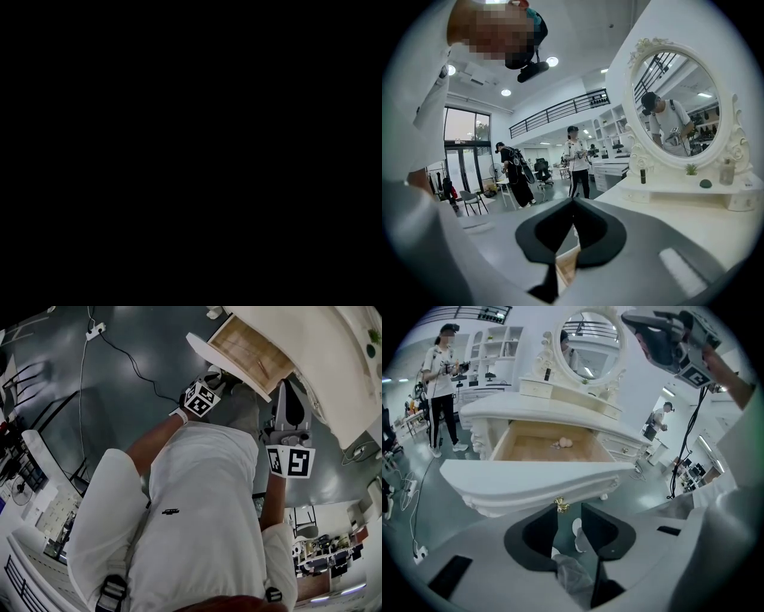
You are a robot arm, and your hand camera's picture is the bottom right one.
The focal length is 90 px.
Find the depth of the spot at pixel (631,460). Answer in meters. 0.536 m
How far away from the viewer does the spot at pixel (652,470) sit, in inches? 79.3 in
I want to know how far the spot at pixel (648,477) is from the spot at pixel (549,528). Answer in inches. 98.5 in
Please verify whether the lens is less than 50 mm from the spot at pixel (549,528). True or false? false
